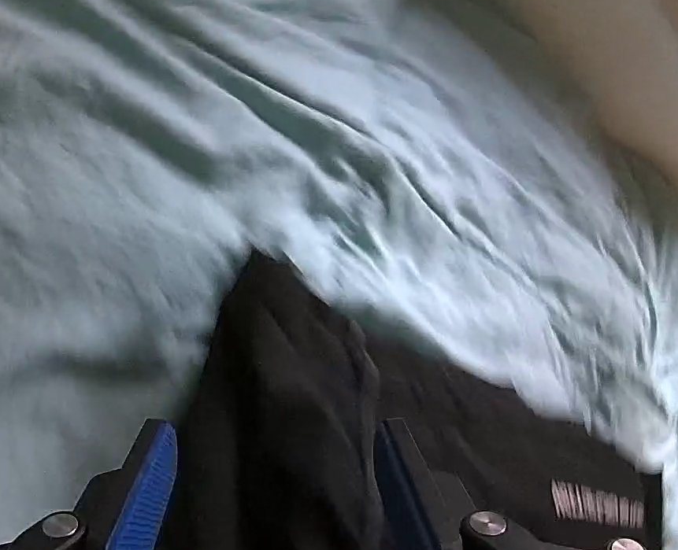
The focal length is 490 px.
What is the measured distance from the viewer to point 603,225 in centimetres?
52.8

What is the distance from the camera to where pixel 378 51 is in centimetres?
35.1

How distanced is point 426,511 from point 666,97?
2.280 ft

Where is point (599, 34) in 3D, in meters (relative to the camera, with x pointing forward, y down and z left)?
(0.492, -0.302, -0.333)

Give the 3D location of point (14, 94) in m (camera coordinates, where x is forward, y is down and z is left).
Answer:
(0.182, -0.090, 0.150)

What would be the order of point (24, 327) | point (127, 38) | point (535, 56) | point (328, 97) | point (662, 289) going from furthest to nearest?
point (662, 289), point (535, 56), point (328, 97), point (127, 38), point (24, 327)

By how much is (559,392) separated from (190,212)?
0.363m

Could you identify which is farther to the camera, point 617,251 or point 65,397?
point 617,251

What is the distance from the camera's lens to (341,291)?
0.278 meters

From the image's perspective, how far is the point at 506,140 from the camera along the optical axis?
1.438 feet

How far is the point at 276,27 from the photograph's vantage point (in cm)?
28.9

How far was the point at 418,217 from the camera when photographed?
33.8 cm

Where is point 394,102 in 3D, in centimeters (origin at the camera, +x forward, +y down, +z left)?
(34.7, -12.8, -4.3)

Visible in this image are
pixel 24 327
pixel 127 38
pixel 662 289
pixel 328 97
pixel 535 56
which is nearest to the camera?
pixel 24 327

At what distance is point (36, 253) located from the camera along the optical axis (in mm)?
178

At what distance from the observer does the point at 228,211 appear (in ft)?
0.794

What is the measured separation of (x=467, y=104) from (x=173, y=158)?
0.943 feet

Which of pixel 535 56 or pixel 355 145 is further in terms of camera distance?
pixel 535 56

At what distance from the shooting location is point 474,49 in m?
0.434

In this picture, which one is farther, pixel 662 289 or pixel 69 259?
pixel 662 289

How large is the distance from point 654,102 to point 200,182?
0.634 m

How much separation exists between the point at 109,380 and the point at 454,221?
270mm

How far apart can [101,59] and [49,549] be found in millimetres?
233
